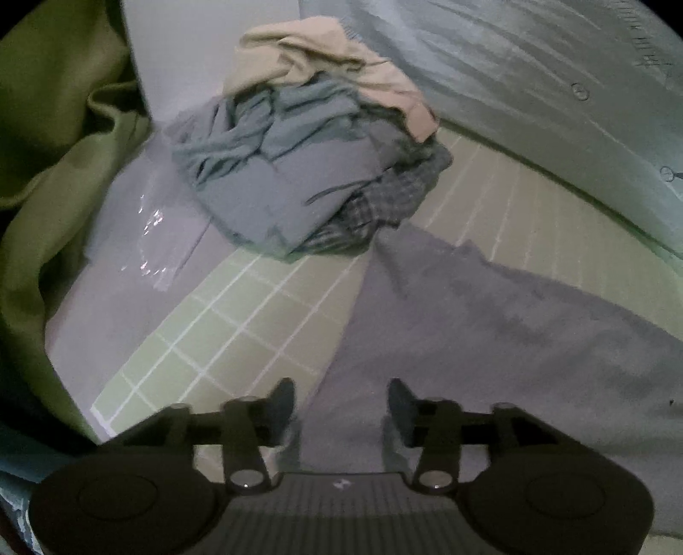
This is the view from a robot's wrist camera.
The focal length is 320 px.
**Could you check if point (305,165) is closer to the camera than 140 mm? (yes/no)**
no

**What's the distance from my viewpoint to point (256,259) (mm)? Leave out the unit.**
286

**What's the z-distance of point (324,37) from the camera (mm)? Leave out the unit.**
261

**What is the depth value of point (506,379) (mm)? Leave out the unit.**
225

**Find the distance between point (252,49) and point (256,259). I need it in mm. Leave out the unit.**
252

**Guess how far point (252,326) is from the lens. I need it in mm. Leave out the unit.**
246

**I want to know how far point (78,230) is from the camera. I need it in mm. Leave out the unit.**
248

